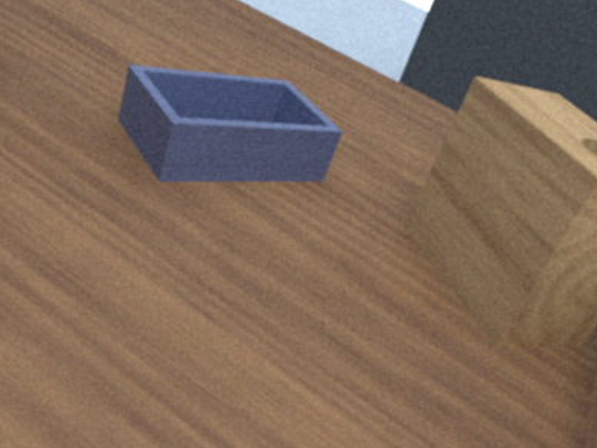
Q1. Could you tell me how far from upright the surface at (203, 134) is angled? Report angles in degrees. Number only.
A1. 0

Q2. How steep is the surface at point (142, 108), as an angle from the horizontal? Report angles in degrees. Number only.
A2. 90

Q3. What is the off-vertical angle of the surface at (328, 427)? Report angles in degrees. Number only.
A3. 90

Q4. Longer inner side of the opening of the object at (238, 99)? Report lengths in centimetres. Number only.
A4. 6.5

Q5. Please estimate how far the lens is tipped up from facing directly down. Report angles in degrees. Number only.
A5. 61

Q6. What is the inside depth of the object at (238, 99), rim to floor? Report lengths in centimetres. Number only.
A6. 1.9

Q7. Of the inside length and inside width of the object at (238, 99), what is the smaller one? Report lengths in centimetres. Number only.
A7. 3.7

